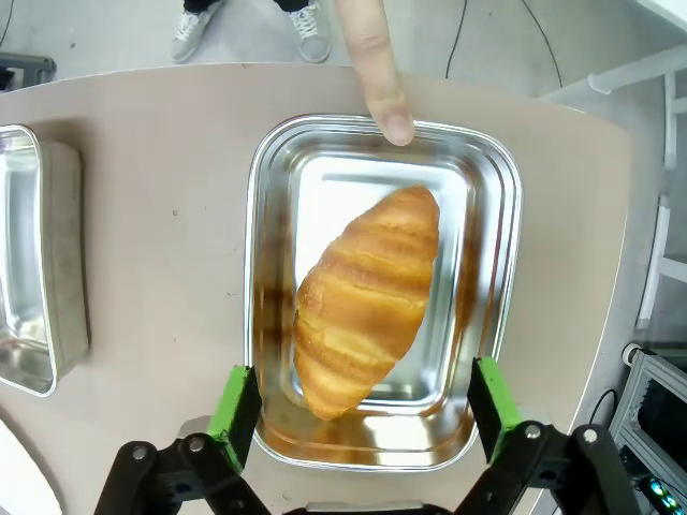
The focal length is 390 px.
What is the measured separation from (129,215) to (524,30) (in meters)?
1.189

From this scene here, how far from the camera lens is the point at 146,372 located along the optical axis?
0.822 feet

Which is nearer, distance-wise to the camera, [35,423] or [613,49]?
[35,423]

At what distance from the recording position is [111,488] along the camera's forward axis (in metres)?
0.067

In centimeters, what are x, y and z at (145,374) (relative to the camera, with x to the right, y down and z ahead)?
(-14.6, 8.0, 25.1)

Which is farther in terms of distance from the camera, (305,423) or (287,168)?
(305,423)

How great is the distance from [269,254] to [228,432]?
0.114m

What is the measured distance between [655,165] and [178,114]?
1.439 m

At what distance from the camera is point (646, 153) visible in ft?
3.261

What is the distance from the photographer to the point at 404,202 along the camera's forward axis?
18.8 cm

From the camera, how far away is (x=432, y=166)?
216mm

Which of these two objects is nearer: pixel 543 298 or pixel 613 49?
pixel 543 298

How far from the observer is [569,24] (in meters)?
0.904

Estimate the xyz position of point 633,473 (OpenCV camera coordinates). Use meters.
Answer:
(1.108, 0.798, 1.024)

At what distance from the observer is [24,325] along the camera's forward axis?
0.827 feet

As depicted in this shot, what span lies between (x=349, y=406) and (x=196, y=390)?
0.117m

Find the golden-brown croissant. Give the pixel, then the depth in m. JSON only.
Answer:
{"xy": [365, 302], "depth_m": 0.188}

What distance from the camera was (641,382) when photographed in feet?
3.407
